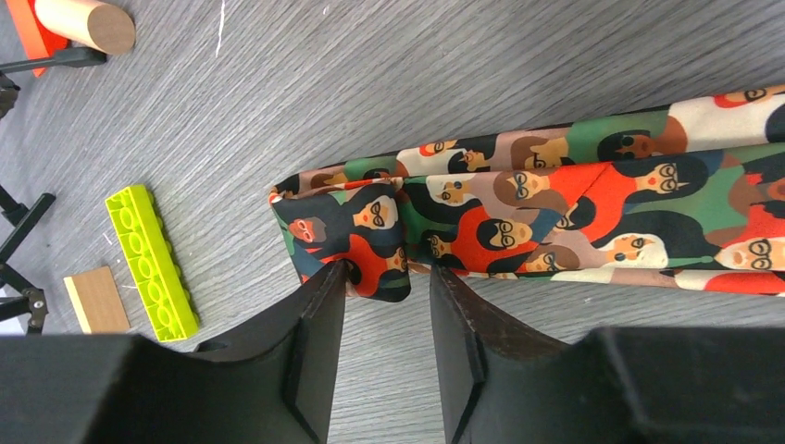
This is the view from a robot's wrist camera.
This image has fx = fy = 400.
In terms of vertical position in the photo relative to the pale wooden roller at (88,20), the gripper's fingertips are further down.
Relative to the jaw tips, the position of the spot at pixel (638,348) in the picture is lower.
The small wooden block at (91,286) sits 24.8 centimetres from the gripper's fingertips.
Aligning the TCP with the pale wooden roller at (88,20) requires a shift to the left.
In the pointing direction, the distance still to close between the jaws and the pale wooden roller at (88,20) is 12.1 centimetres.
